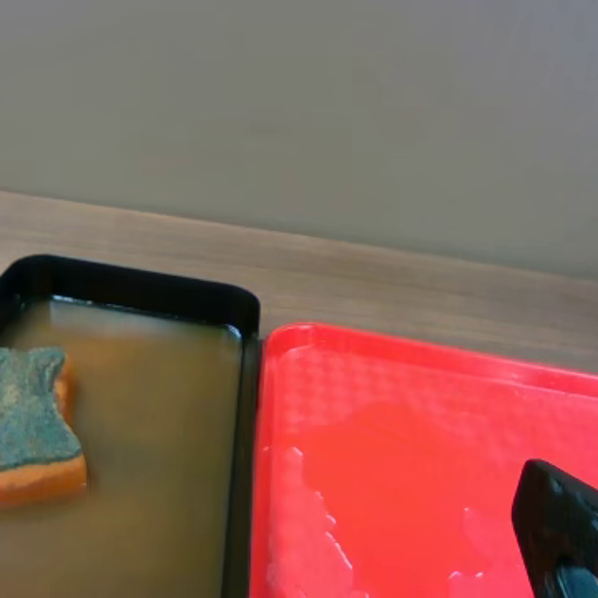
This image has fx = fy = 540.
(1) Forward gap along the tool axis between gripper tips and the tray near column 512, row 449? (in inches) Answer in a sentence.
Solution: Along where the gripper points, the separation between its tips and the tray near column 512, row 449 is 8.5 inches.
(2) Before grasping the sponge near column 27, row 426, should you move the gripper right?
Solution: no
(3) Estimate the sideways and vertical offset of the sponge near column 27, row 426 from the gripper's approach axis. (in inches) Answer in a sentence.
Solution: Aligning the claw with the sponge near column 27, row 426 in the gripper frame takes 4.4 inches to the left and 4.2 inches down.
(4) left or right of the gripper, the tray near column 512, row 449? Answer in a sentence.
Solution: Measured against the claw, the tray near column 512, row 449 lies right.
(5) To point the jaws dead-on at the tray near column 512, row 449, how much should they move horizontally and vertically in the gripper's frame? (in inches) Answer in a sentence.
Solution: To line the gripper up with the tray near column 512, row 449 in its own frame, it should move 7.2 inches to the right and 7.2 inches down.
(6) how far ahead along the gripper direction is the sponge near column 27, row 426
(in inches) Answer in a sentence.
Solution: Projected onto the approach axis, the distance from the fingertips to the sponge near column 27, row 426 comes to 5.8 inches.
